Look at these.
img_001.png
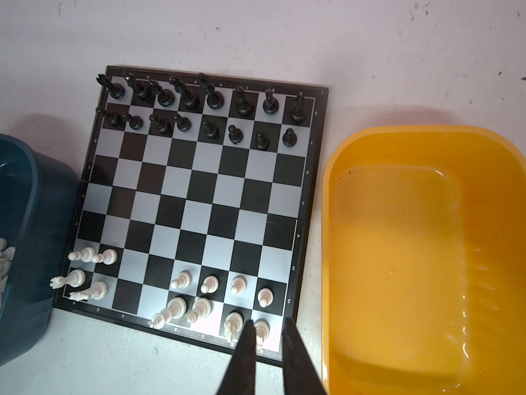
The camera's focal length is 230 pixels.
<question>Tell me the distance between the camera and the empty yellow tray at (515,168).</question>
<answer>Roughly 7.2 inches</answer>
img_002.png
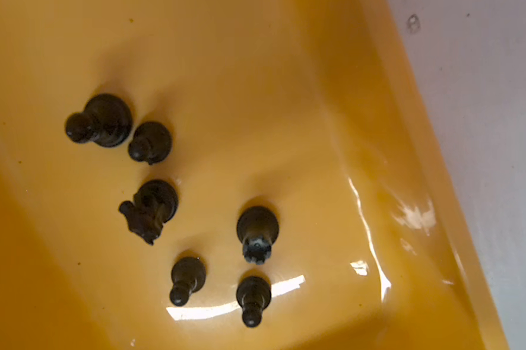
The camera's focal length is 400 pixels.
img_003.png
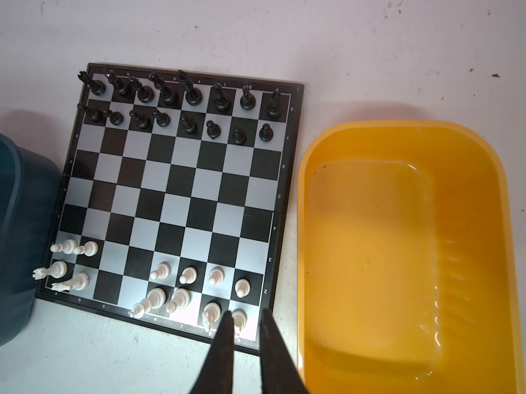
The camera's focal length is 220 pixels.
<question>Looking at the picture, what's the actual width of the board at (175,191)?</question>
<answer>Roughly 11.0 inches</answer>
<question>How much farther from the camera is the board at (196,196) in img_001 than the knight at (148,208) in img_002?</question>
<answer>4.1 inches</answer>
